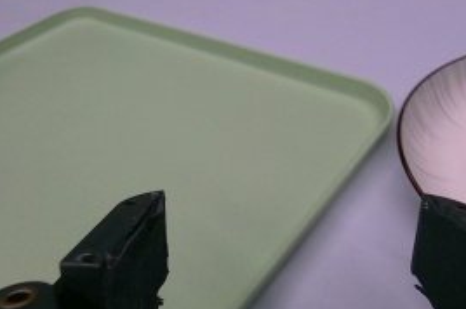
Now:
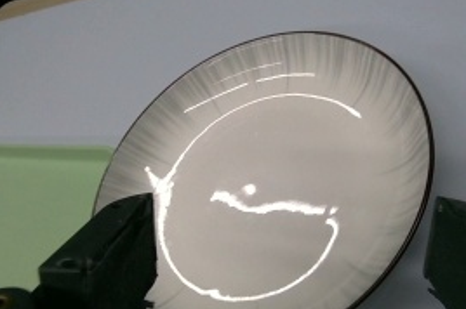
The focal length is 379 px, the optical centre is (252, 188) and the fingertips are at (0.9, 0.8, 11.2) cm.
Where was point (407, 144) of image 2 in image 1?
out of view
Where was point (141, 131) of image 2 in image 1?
[443, 79]
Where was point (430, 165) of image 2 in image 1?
out of view
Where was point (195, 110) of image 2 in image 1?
out of view
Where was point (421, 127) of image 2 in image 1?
out of view
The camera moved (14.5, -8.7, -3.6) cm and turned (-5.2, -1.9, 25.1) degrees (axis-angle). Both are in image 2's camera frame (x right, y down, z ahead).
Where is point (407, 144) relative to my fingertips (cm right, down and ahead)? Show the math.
Match in image 1: out of view, so can't triangulate
Estimated depth ≈ 16.9 cm
Right of the camera = (x - centre x) * depth / focal length = (407 - 252) * 16.9 / 379 = 6.9 cm
Down from the camera = (y - centre y) * depth / focal length = (144 - 188) * 16.9 / 379 = -2.0 cm
Offset = (right, down, depth) - fingertips = (6.9, -2.0, 16.9) - (0.9, 0.8, 11.2) = (6.0, -2.8, 5.7) cm
Between the fingers? no
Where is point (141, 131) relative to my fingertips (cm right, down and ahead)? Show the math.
Match in image 1: (443, 79)
Lens distortion: small
Corrected for the turn = (443, 79) rotated by (5.2, 1.9, -25.1) degrees = (391, -39)
Disparity in x = 391 - 141 = 250 px
Pixels from centre = 391 - 252 = 139 px
Depth = (focal length * move right - pixels from centre * move ahead) / disparity = (379 * 14.5 - 139 * (-3.6)) / 250 = (5495.5 - (-500.4)) / 250 = 5995.9 / 250 = 24.0 cm
Right of the camera = (x - centre x) * depth / focal length = (141 - 252) * 24.0 / 379 = -7.0 cm
Down from the camera = (y - centre y) * depth / focal length = (131 - 188) * 24.0 / 379 = -3.6 cm
Offset = (right, down, depth) - fingertips = (-7.0, -3.6, 24.0) - (0.9, 0.8, 11.2) = (-7.9, -4.4, 12.8) cm
Between the fingers? no
